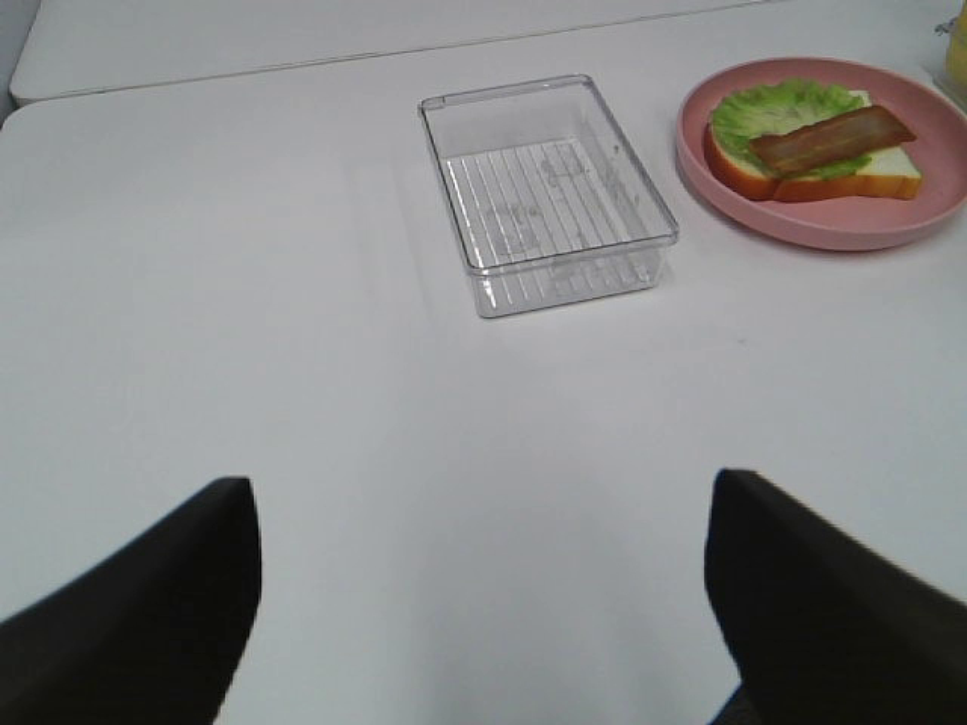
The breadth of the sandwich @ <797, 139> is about 147 millimeters.
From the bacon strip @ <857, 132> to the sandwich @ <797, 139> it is 43 millimeters.
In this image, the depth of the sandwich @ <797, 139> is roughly 538 millimeters.
